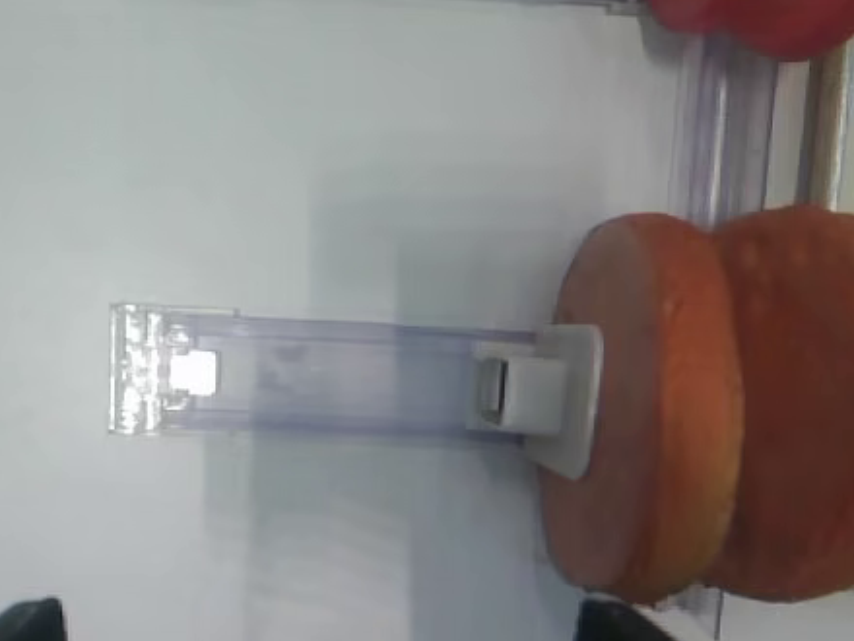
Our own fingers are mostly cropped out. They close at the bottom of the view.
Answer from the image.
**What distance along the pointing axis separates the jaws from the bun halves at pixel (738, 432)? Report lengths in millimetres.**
75

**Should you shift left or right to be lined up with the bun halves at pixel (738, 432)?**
right

